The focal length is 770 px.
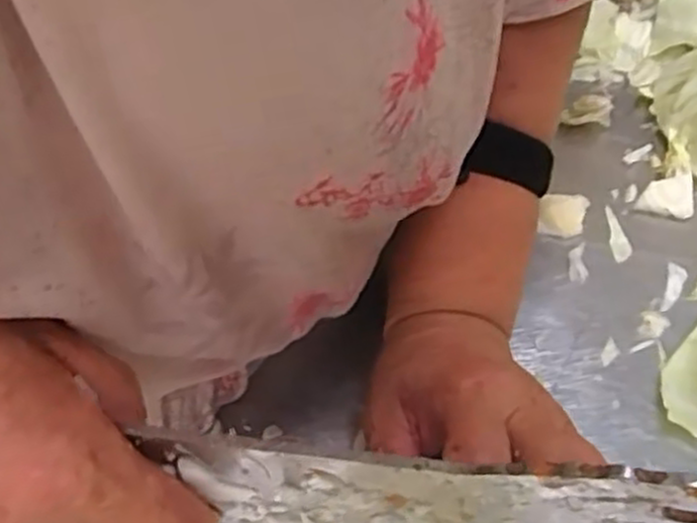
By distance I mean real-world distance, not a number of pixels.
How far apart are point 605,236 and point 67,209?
0.934ft

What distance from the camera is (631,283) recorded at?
38.5cm

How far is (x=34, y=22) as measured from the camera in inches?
6.33

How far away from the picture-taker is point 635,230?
1.319 feet

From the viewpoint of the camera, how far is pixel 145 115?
0.184 metres

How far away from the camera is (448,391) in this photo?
269mm

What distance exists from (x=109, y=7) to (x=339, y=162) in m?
0.068

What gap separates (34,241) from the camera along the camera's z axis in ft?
0.649

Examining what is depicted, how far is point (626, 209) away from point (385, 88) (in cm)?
25.2

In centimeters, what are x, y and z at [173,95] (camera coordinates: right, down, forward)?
(-3.6, -3.4, 18.1)

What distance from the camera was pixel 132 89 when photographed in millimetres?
177

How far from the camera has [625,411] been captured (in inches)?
13.67

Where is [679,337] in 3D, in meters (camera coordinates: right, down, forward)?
(0.165, 0.037, 0.363)

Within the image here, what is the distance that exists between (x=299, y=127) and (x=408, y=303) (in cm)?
14.7

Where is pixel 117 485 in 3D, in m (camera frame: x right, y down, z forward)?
(-0.056, 0.056, 0.193)

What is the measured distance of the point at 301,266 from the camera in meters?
0.255

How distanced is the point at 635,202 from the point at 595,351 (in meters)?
0.094

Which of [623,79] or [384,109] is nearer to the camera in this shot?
[384,109]
